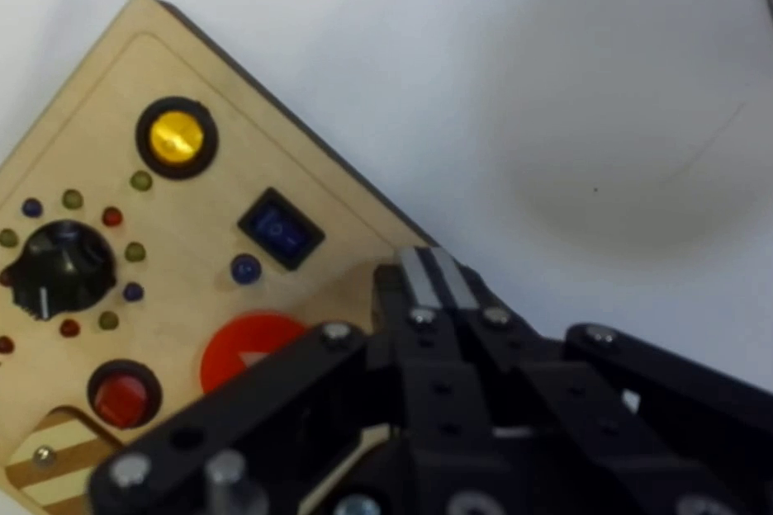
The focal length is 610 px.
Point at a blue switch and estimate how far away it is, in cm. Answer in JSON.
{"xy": [282, 229], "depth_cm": 16.8}
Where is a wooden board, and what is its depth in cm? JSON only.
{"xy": [185, 276], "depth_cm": 17.3}
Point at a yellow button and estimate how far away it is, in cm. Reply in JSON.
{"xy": [177, 137], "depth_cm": 16.3}
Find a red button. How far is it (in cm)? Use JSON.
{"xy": [120, 399], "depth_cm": 17.6}
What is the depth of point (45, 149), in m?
0.168
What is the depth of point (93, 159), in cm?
16.8
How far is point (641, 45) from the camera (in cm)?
17.9
